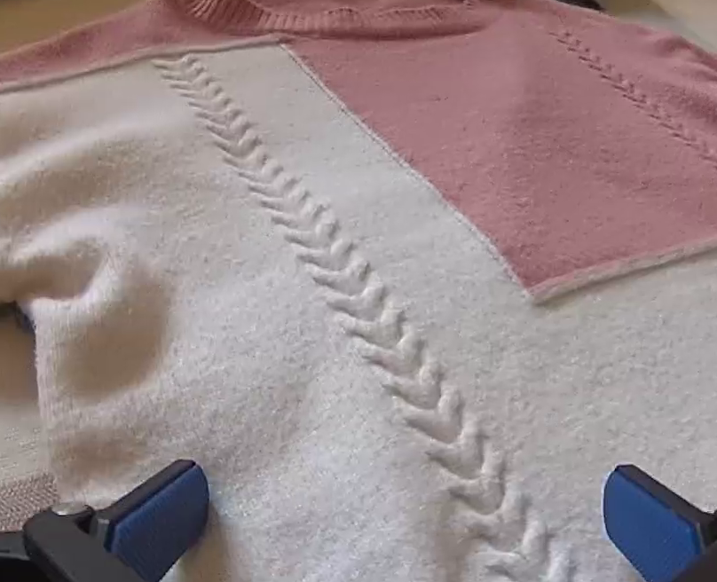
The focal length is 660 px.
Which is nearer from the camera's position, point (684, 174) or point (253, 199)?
point (253, 199)

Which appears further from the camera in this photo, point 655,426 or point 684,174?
point 684,174

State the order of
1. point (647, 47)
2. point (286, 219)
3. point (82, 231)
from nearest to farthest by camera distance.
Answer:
point (82, 231) → point (286, 219) → point (647, 47)

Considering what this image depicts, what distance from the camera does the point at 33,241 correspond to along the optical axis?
184 millimetres

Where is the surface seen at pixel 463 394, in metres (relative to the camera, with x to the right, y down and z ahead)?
(0.028, 0.028, 0.176)

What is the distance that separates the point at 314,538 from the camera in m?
0.141

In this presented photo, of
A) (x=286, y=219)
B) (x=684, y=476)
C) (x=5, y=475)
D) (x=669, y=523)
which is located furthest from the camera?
(x=286, y=219)

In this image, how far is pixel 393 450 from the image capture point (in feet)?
0.525

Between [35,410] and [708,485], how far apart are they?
18.8 centimetres

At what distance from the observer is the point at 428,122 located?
283 mm

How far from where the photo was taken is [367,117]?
0.281 meters

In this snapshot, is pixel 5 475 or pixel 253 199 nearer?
pixel 5 475

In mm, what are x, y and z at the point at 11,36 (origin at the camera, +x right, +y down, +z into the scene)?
(-192, -139, 308)

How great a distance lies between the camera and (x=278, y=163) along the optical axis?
0.247 metres

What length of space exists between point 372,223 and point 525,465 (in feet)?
0.326

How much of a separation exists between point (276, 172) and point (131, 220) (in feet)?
0.192

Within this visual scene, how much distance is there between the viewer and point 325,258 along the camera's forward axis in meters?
0.206

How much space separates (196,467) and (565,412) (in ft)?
0.335

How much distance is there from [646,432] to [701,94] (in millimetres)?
274

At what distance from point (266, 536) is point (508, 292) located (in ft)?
0.366

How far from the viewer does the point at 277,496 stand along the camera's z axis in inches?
5.82

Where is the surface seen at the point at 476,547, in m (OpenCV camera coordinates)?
(0.027, 0.059, 0.143)

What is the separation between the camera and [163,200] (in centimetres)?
22.1
